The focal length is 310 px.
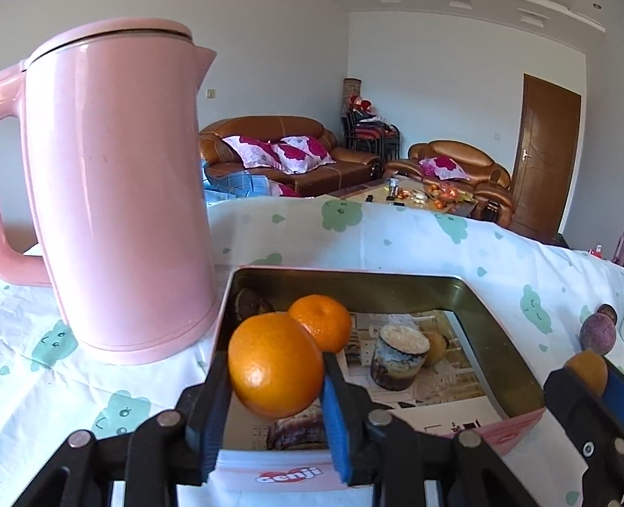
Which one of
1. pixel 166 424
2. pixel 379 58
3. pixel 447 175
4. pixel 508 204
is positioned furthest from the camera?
pixel 379 58

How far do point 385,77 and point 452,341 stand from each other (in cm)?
463.3

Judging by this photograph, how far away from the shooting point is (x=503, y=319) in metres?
0.273

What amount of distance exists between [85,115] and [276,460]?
0.625 ft

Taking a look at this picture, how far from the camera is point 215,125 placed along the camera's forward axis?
2485 mm

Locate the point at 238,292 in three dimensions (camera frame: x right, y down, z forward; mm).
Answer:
(-51, 27, 206)

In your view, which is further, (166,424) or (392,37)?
(392,37)

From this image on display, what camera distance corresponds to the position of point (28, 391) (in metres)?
0.129

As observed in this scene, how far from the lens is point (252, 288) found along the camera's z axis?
234mm

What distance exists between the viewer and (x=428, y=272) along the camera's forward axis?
1.012 ft

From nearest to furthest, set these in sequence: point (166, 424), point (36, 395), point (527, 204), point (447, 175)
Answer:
1. point (166, 424)
2. point (36, 395)
3. point (447, 175)
4. point (527, 204)

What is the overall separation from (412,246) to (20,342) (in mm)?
399

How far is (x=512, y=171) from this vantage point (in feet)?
11.107

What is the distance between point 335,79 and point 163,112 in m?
4.511

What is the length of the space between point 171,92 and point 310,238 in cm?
19.6

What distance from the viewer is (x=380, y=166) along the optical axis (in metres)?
3.541

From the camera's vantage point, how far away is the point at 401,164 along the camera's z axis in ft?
10.871

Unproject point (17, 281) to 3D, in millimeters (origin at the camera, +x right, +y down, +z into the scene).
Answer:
(-218, 14, 147)

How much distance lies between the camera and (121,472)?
52 mm

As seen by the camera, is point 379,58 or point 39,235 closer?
point 39,235

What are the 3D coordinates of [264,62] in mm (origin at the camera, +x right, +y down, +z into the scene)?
(-448, -2095, 2826)

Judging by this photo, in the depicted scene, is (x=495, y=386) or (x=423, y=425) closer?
(x=423, y=425)

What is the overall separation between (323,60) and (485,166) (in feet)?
8.189
